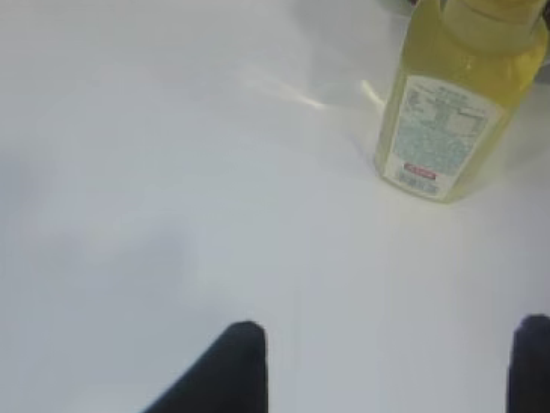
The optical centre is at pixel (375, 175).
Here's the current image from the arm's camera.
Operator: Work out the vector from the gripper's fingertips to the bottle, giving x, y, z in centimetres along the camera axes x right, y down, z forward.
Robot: (3.9, -8.7, 18.2)
